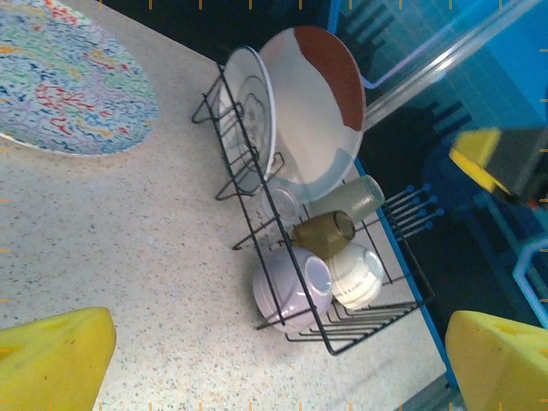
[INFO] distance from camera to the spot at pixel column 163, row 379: 31.9 centimetres
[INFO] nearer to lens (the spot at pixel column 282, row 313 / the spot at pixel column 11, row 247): the spot at pixel column 11, row 247
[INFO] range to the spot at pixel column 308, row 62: 46.1 centimetres
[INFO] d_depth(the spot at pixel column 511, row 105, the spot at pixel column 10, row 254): 47.2 centimetres
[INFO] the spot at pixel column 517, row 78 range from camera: 75.4 centimetres
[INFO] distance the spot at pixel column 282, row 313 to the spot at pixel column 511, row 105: 73.8 centimetres
